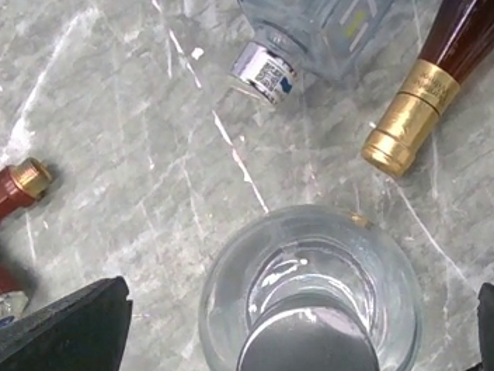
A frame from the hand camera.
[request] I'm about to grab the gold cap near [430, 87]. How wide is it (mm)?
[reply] 27mm
